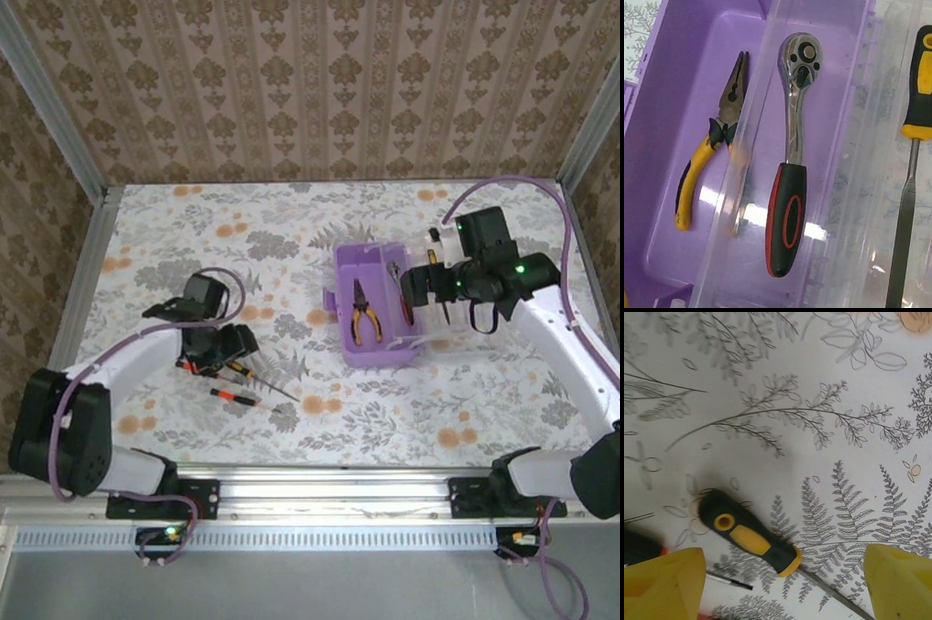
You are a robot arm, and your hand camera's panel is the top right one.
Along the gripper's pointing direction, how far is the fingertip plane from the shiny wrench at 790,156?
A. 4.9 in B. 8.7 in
A.
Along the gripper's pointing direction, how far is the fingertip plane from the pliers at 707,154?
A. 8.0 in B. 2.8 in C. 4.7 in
A.
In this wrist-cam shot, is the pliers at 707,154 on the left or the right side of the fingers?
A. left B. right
A.
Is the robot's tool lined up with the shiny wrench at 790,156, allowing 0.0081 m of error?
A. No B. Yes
A.
